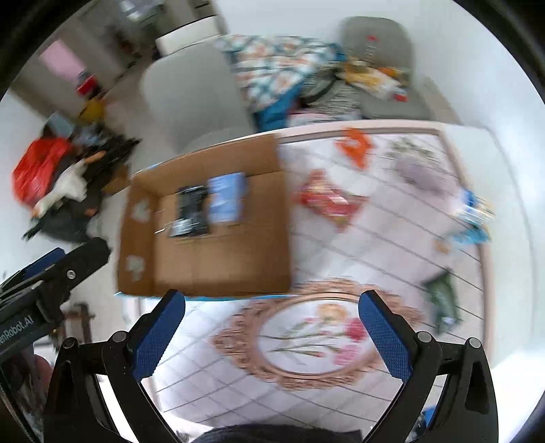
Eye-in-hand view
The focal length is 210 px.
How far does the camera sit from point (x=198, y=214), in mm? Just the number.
407

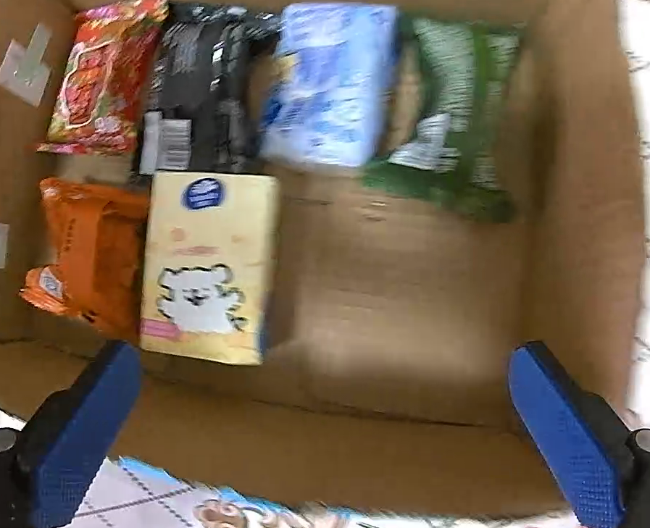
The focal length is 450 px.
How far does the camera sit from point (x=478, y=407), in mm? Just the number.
231

